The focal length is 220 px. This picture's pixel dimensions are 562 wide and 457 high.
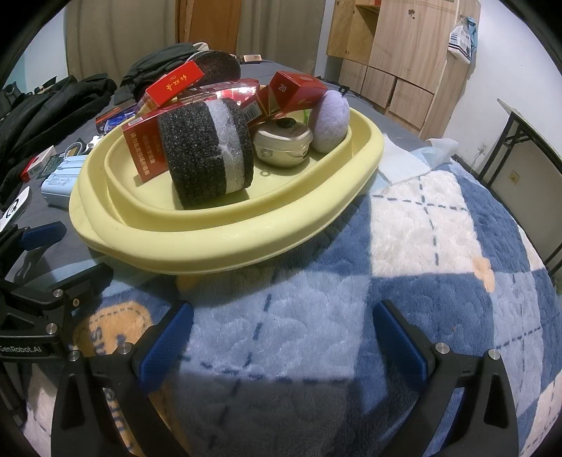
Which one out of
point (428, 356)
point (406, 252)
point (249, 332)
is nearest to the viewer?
point (428, 356)

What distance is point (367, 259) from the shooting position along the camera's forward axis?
0.409 ft

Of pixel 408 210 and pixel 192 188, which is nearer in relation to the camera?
pixel 192 188

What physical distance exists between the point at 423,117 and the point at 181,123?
1648 mm

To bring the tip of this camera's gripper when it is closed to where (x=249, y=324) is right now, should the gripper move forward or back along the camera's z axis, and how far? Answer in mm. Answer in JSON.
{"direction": "back", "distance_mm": 26}

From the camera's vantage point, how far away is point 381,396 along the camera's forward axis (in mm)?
79

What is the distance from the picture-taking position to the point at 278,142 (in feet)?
0.503

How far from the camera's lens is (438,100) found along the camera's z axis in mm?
991

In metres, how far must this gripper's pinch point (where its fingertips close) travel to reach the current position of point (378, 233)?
0.075

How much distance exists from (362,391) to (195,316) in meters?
0.093

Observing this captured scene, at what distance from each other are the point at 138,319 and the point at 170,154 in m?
0.095

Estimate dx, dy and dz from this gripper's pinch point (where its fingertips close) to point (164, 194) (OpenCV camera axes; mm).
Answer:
(-93, -71, 21)

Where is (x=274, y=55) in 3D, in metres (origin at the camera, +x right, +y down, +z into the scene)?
(-0.060, -1.552, 1.368)

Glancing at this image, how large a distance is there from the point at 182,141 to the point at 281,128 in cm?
8.1

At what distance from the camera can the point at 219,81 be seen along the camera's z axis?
18.7cm

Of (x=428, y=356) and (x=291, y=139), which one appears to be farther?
(x=291, y=139)

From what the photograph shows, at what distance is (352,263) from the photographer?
0.124 metres

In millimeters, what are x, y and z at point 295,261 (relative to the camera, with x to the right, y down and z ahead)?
(8, 13, 125)

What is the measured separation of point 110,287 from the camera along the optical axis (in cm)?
10.5

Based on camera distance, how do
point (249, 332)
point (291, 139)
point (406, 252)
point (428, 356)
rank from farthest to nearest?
point (291, 139) > point (406, 252) > point (249, 332) > point (428, 356)

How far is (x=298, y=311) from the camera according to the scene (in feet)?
0.354

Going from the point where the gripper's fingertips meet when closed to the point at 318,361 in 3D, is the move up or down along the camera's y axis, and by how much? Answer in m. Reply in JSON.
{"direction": "down", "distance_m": 0.022}

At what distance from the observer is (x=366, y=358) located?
0.092 metres

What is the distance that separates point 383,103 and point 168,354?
6.245 feet

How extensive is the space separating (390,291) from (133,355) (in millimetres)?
131

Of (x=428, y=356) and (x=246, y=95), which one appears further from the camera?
(x=246, y=95)

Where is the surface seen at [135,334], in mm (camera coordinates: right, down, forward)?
(-80, 53, 92)
